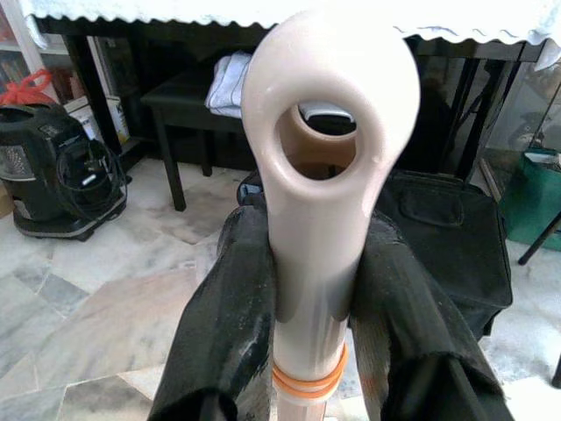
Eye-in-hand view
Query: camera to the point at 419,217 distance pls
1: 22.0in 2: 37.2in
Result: 2
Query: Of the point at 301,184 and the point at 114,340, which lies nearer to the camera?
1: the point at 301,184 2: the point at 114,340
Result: 1
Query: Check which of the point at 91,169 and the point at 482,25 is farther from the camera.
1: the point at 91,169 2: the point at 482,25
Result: 1
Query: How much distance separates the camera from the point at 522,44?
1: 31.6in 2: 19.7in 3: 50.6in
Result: 1
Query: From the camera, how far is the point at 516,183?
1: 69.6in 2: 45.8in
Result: 2
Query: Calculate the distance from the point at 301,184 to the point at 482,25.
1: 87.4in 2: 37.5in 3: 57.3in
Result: 2
